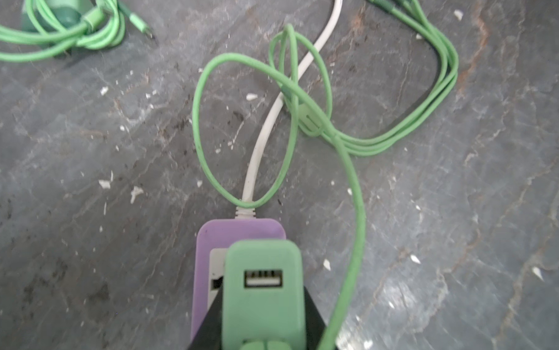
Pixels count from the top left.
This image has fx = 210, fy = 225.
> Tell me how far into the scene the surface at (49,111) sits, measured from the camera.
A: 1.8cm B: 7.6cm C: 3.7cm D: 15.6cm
D: 15.6cm
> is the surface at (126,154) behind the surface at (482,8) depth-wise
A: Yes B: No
B: No
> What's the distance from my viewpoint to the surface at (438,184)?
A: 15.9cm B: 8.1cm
A: 15.9cm
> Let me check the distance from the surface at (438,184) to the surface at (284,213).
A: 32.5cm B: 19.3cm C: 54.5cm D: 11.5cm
D: 11.5cm
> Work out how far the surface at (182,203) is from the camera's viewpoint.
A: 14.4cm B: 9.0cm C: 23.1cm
A: 14.4cm
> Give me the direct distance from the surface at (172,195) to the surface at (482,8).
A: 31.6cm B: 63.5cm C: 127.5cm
A: 31.6cm
